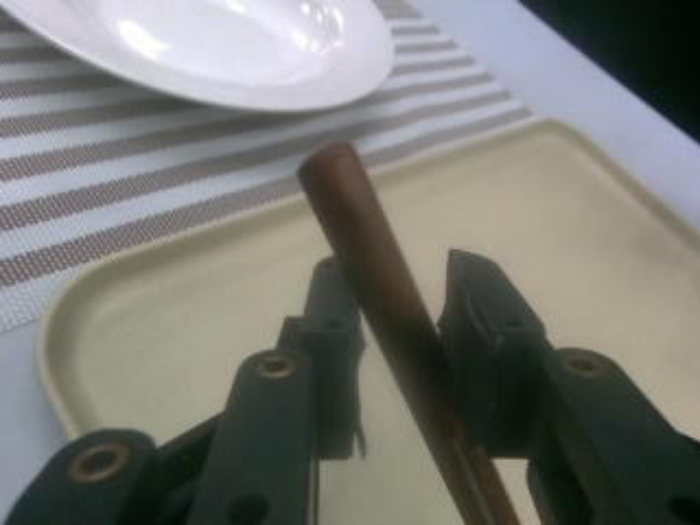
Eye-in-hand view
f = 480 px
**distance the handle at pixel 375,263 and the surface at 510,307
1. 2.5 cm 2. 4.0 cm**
1.

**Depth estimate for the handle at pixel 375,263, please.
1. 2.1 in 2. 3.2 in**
2.

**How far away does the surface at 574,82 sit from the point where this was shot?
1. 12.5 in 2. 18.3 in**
2.

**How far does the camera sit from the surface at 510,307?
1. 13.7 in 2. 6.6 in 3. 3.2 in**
3.

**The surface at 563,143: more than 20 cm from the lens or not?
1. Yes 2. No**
1.

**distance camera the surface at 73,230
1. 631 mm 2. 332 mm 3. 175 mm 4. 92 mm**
3.

